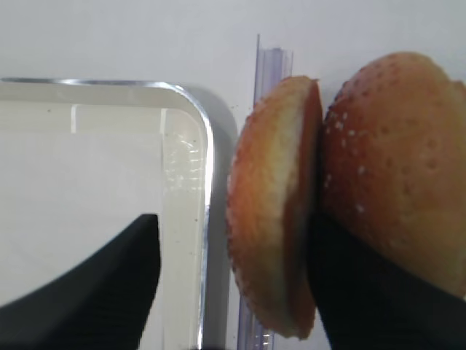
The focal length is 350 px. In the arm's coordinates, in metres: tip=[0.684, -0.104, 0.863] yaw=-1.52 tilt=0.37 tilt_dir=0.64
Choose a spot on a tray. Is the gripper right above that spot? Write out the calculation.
Tray: at (97, 154)
Spot straight below the gripper: (233, 236)
Gap right in the image ≈ -0.096 m
Gap up in the image ≈ 0.024 m
Image right, in the arm's axes = (cos(yaw), sin(yaw)) = (cos(-1.52), sin(-1.52)) = (0.051, -0.999)
Image up, in the arm's axes = (-sin(yaw), cos(yaw)) = (0.999, 0.051)
Move = gap right · image right + gap up · image up = -0.096 · (0.051, -0.999) + 0.024 · (0.999, 0.051) = (0.019, 0.097) m
New position = tip + move = (0.684, -0.104) + (0.019, 0.097) = (0.703, -0.007) m
Distance to move = √(0.019² + 0.097²) = 0.099 m
Lined up (within 0.02 m)? 0.099 ≥ 0.02, so no
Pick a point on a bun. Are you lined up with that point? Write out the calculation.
Bun: at (271, 180)
Spot straight below the gripper: (233, 236)
Gap right in the image ≈ 0.015 m
Gap up in the image ≈ 0.022 m
Image right, in the arm's axes = (cos(yaw), sin(yaw)) = (cos(-1.52), sin(-1.52)) = (0.051, -0.999)
Image up, in the arm's axes = (-sin(yaw), cos(yaw)) = (0.999, 0.051)
Move = gap right · image right + gap up · image up = 0.015 · (0.051, -0.999) + 0.022 · (0.999, 0.051) = (0.023, -0.014) m
New position = tip + move = (0.684, -0.104) + (0.023, -0.014) = (0.707, -0.118) m
Distance to move = √(0.023² + (-0.014)²) = 0.027 m
Lined up (within 0.02 m)? 0.027 ≥ 0.02, so no
